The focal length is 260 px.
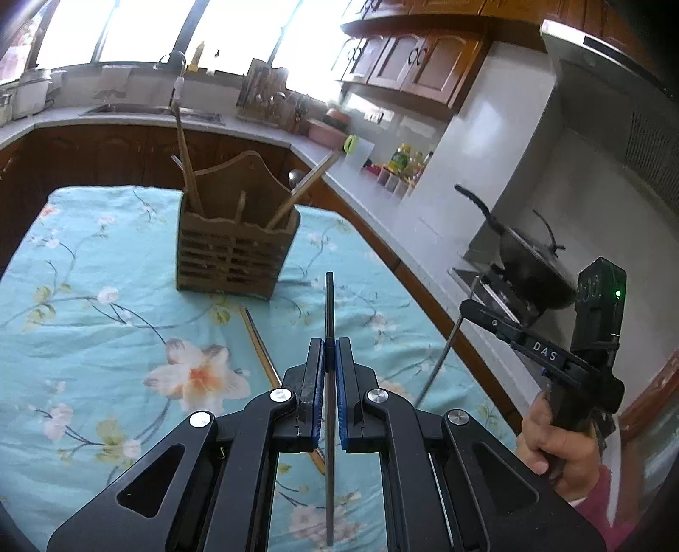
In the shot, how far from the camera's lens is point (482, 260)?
2.647 feet

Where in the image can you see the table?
[85,319]

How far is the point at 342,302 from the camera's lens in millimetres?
439

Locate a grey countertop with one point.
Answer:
(382, 204)

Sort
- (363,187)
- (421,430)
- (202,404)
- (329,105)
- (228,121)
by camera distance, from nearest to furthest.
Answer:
(421,430), (202,404), (363,187), (228,121), (329,105)

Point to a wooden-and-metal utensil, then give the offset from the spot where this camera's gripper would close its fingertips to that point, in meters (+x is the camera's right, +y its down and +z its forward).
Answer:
(259, 344), offset (-0.082, 0.045, 0.177)

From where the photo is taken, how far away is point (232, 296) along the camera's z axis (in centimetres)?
35.1

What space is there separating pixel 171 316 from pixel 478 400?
49.8cm

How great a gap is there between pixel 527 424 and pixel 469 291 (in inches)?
17.36

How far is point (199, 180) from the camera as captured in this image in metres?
0.287

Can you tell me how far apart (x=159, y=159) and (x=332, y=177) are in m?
0.823

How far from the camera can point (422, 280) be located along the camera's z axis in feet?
1.869

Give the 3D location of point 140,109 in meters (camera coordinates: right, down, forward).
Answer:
(-1.041, -0.947, 0.948)

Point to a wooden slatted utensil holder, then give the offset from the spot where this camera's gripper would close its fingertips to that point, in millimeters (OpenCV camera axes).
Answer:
(236, 251), offset (-112, -69, 179)

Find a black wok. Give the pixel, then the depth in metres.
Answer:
(531, 272), 0.508 metres

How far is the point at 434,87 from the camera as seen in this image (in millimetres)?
779

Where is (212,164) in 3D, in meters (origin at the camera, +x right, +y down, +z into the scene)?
(-0.551, -0.551, 1.095)

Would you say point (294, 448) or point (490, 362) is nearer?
point (294, 448)

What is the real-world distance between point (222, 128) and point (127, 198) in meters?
0.793

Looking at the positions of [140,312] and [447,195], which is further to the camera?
[447,195]

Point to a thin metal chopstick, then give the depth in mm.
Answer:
[329,306], 148 mm

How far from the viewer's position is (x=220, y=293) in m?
0.346

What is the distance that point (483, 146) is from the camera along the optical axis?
698 millimetres
